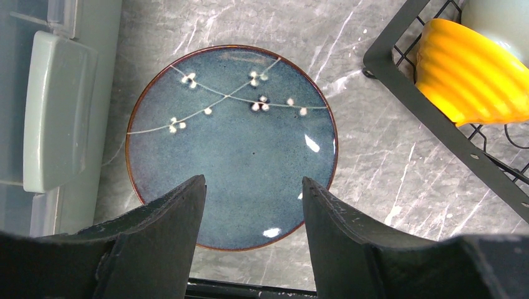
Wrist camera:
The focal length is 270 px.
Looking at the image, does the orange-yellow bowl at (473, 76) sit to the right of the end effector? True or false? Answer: true
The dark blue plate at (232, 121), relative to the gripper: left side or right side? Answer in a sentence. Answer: For the dark blue plate, it's left.
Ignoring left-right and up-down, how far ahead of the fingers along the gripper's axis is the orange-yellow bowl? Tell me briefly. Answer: About 0.096m.
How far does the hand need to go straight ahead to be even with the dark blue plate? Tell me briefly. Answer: Around 0.121m forward.
